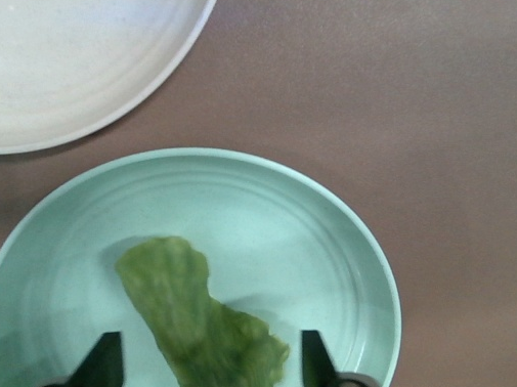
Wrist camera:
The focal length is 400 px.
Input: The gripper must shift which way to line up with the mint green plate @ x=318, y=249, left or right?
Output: right
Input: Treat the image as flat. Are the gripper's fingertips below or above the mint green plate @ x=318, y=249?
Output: below
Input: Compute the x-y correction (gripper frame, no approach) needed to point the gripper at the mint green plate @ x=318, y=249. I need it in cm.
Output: right: 5.3 cm, then up: 2.9 cm
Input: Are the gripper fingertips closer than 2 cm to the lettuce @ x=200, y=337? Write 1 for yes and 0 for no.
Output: 0
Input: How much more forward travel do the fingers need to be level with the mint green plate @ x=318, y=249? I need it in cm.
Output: 4.5 cm
